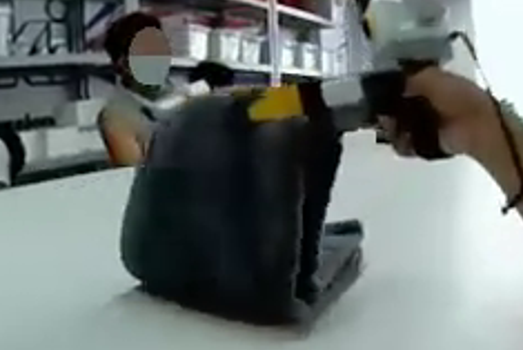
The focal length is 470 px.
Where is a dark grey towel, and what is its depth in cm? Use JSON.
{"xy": [228, 237], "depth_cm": 38.0}
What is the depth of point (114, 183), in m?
1.078
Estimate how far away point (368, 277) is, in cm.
44.9
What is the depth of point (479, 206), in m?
0.721
